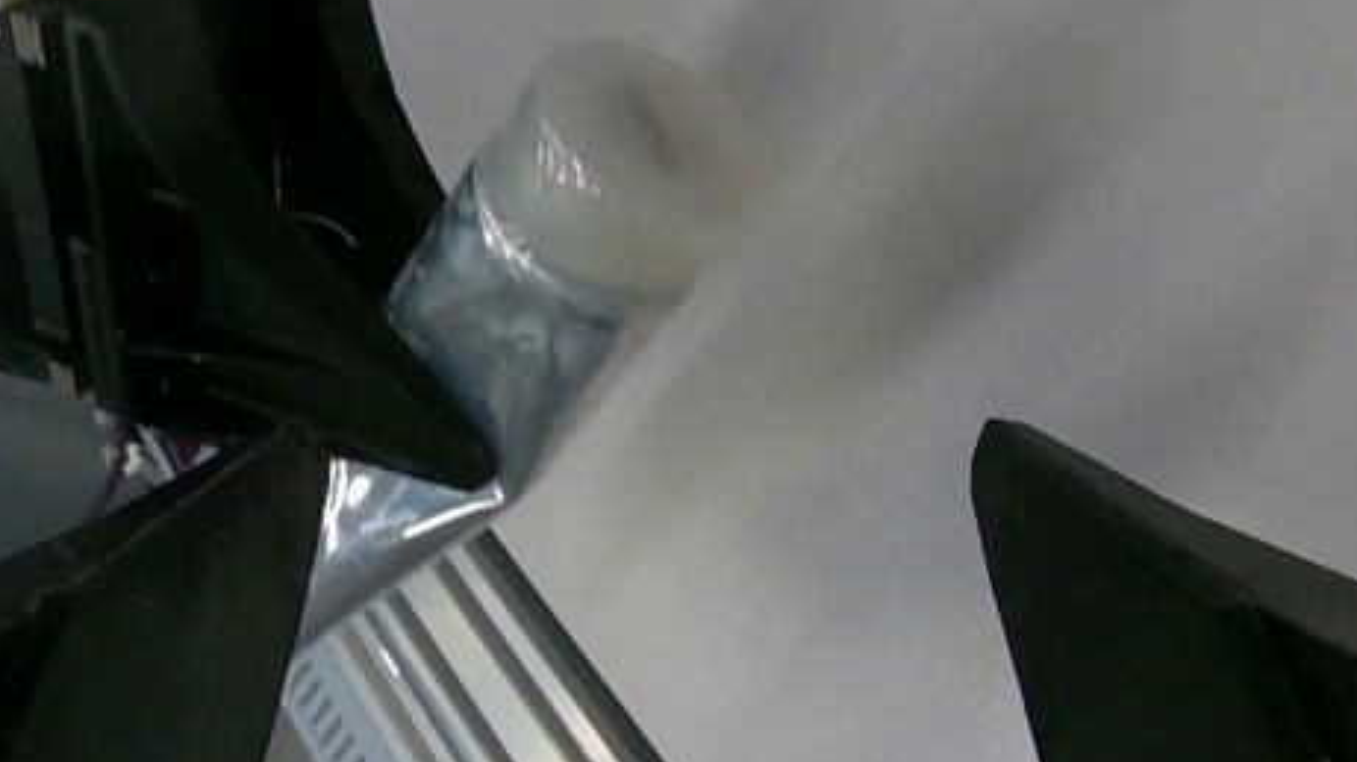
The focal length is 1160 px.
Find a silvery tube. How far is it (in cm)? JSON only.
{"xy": [584, 216], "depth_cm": 20.2}
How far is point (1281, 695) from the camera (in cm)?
7.8
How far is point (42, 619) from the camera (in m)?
0.083
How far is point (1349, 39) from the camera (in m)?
0.339
